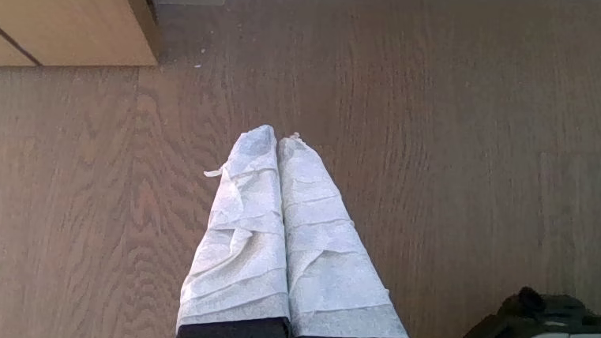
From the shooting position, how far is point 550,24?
756mm

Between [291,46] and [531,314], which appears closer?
[531,314]

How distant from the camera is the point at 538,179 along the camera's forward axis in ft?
2.382

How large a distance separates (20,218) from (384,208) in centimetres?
46.9

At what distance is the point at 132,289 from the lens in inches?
24.58

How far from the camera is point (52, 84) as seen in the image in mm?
643

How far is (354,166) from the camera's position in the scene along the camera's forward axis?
0.696 meters

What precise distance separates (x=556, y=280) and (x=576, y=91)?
254 mm

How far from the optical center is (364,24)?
723 millimetres

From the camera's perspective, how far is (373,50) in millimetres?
720

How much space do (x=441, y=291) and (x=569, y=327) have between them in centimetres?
25.7

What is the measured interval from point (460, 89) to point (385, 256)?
24.5 cm

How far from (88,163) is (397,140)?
40.7 cm

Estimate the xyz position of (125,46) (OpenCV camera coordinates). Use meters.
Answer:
(-0.207, -0.144, 0.584)

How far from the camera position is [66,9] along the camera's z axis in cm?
47.5

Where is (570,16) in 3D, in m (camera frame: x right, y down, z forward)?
(0.363, -0.209, 0.761)

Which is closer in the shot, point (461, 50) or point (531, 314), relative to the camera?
point (531, 314)

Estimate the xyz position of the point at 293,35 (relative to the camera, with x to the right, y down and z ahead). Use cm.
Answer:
(-1.2, -18.1, 70.7)

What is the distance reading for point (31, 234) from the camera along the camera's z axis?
2.007ft

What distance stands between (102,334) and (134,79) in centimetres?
33.2
